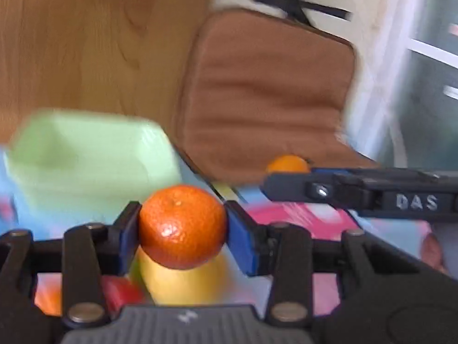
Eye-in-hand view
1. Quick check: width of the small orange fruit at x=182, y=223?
3.4 centimeters
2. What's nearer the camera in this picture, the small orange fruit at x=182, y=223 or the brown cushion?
the small orange fruit
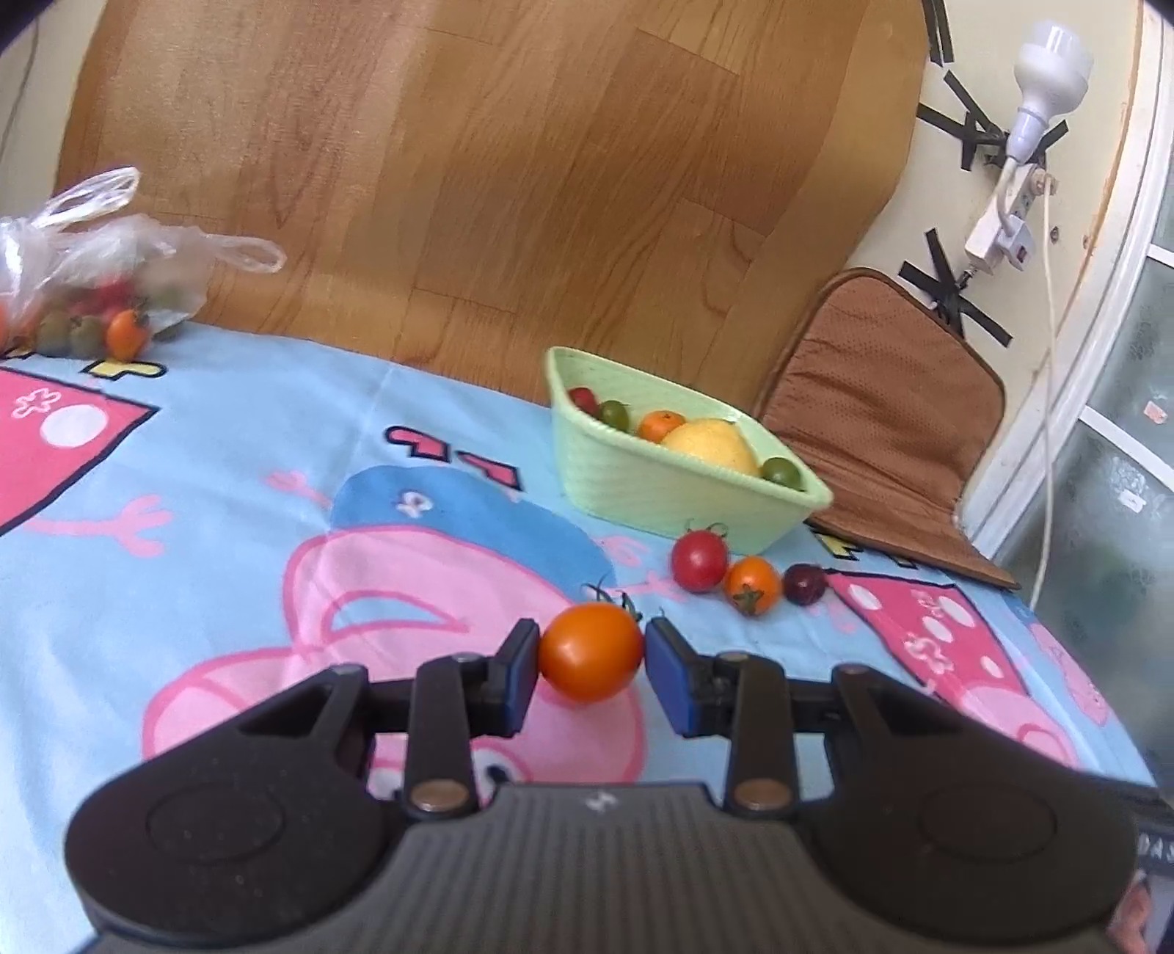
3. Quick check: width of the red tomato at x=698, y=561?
2.8 centimeters
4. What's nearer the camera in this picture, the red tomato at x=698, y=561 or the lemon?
the red tomato
